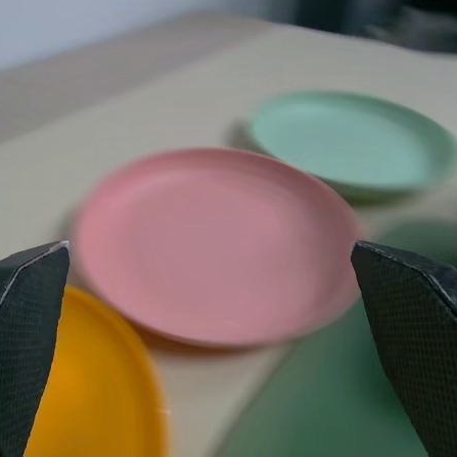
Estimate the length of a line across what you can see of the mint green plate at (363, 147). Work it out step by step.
Real size ≈ 18.6 cm
Edge pixels: (252, 116), (454, 173)
Size in the image = √((454 − 252)² + (173 − 116)²) = 210 px
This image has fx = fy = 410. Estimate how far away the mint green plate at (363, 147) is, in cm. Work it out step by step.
Depth = focal length × real size / size in the image = 410 × 18.6 / 210 = 36.3 cm
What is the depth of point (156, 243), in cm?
28.7
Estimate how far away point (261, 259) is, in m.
0.277
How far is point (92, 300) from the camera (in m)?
0.231
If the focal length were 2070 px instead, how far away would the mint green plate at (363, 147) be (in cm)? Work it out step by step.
Depth = focal length × real size / size in the image = 2070 × 18.6 / 210 = 183.3 cm
